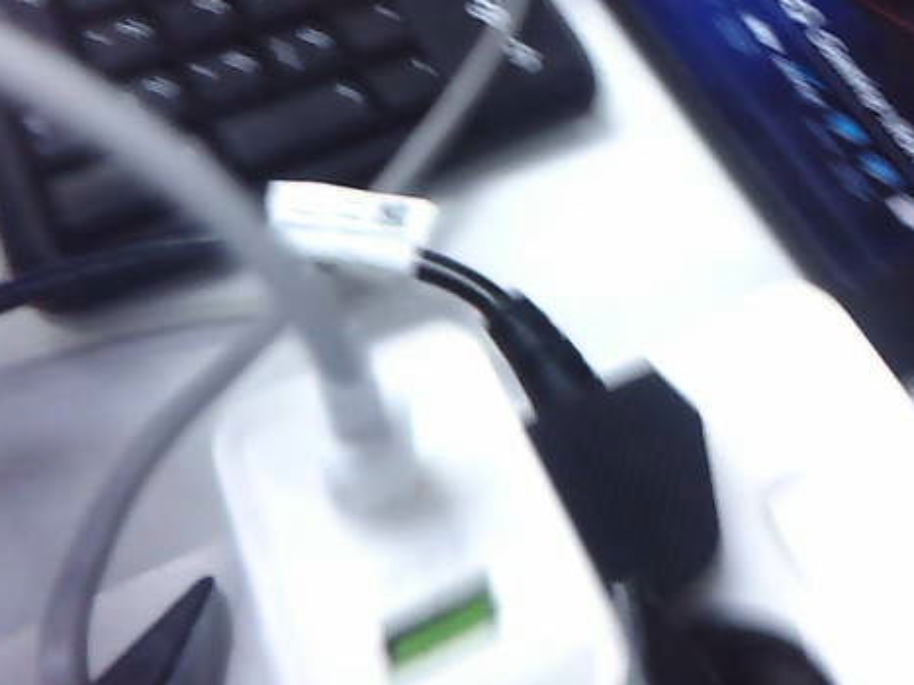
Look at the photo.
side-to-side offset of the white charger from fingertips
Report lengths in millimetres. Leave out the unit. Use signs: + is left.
-3
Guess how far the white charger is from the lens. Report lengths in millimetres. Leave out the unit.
93
